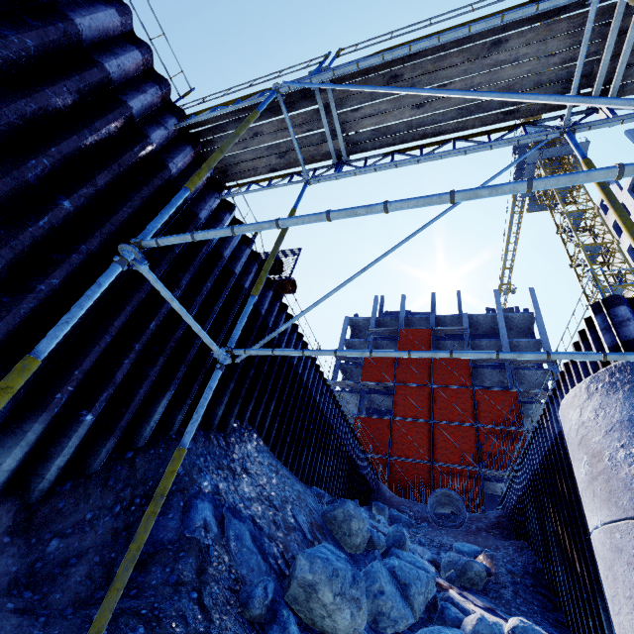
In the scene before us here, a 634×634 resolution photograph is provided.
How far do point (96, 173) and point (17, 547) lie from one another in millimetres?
4565

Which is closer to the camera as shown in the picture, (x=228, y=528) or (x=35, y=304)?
(x=35, y=304)

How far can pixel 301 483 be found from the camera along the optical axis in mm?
9664

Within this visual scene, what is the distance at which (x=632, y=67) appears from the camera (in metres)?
4.32

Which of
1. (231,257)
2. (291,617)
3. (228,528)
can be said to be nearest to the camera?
(291,617)

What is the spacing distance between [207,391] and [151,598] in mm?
2100

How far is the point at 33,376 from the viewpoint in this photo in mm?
3748

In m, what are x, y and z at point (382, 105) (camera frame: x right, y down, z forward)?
(1.10, -3.55, 5.32)

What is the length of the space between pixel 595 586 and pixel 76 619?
10698mm

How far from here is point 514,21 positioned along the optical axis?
424 centimetres

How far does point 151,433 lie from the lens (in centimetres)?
528

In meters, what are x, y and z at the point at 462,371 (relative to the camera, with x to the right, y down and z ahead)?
(15.67, 5.93, 34.22)

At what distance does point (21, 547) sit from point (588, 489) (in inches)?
244

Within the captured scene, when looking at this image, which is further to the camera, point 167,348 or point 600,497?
point 167,348

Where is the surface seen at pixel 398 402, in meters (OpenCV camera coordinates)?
(8.79, 9.22, 34.09)

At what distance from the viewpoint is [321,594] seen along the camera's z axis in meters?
3.84

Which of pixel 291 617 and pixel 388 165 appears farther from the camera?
pixel 388 165

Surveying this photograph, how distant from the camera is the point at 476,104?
502 centimetres

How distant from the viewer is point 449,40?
4133 millimetres

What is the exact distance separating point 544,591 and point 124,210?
16.5 meters

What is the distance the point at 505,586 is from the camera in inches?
421

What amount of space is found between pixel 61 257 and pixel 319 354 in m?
3.60

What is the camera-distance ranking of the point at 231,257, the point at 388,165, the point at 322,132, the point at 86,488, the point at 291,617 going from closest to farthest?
the point at 291,617 → the point at 86,488 → the point at 388,165 → the point at 322,132 → the point at 231,257
